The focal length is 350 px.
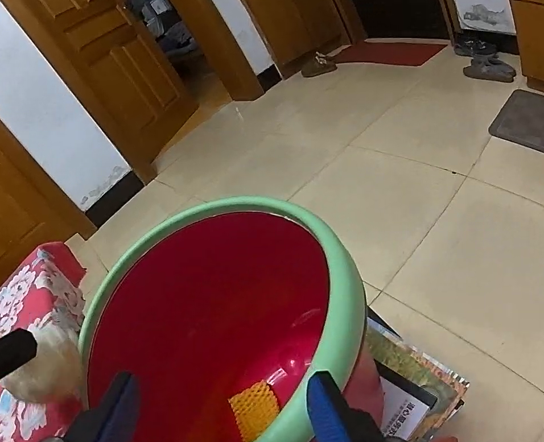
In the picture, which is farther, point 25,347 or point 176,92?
point 176,92

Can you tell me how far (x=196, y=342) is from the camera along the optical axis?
359 millimetres

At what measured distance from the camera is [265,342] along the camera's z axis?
0.407m

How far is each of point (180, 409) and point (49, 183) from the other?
64.11 inches

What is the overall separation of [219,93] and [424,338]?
8.096ft

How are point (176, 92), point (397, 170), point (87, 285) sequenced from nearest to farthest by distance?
1. point (397, 170)
2. point (87, 285)
3. point (176, 92)

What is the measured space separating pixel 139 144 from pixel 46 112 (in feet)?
1.908

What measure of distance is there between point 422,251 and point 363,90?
3.719ft

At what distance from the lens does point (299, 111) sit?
69.23 inches

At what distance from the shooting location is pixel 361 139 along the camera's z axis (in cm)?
133.9

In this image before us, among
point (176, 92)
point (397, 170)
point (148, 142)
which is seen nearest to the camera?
point (397, 170)

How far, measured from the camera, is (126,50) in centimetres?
198.3

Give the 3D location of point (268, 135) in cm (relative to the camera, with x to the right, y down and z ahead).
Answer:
(-1.0, -41.9, 167.9)

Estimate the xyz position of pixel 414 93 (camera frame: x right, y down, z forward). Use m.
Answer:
(0.675, -0.619, 1.476)

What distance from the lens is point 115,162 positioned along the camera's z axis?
1728mm

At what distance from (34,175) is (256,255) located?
5.473ft

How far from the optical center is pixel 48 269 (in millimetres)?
359

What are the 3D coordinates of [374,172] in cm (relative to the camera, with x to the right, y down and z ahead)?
(34.8, -17.5, 115.2)

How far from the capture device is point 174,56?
11.095 feet

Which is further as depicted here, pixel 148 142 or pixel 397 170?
pixel 148 142

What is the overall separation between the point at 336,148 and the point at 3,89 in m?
1.550

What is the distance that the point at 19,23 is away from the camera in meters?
1.174

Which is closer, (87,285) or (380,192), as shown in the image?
(380,192)
